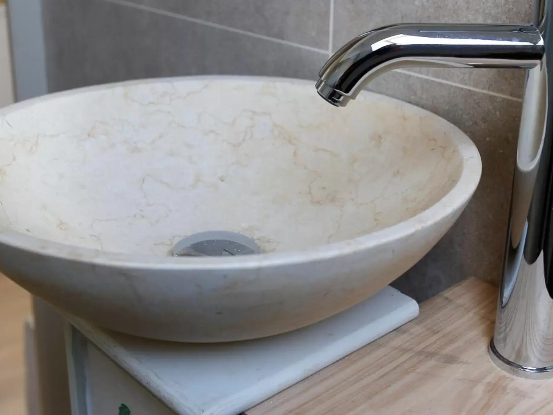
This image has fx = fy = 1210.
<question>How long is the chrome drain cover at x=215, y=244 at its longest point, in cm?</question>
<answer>about 7 cm</answer>
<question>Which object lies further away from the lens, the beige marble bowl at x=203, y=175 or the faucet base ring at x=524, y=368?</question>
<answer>the beige marble bowl</answer>
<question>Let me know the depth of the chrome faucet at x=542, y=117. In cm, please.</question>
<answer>about 79 cm</answer>
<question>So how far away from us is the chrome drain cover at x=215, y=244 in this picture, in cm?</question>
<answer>about 92 cm</answer>
